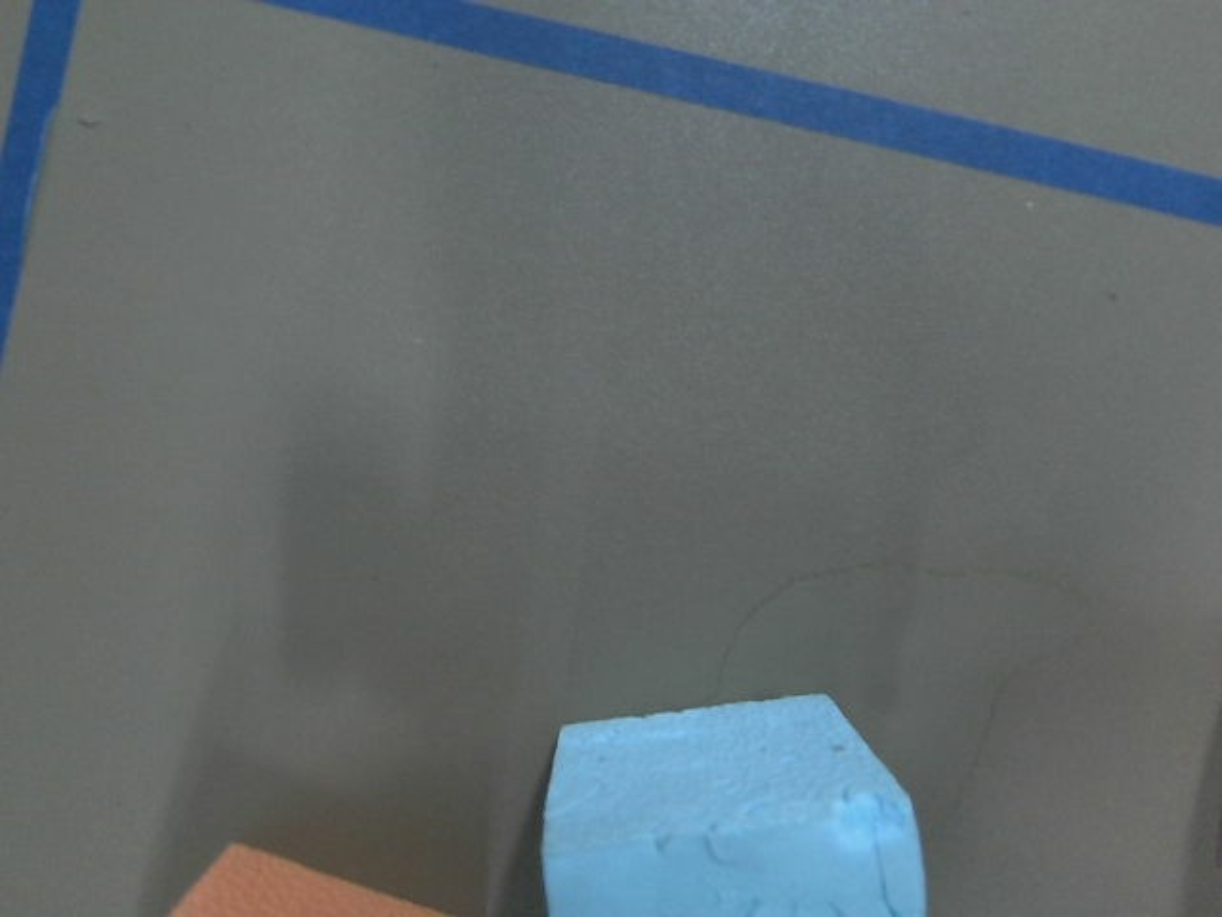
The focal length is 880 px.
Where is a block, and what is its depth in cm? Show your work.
Position in the image: (736, 810)
Edges: (547, 806), (911, 806)
Apparent size = 911 - 547 = 364 px
Actual size ≈ 6.1 cm
Depth = focal length · actual size / apparent size = 880 · 6.1 / 364 = 14.7 cm
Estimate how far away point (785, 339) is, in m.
0.194
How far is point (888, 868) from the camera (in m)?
0.138
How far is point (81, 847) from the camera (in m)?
0.197
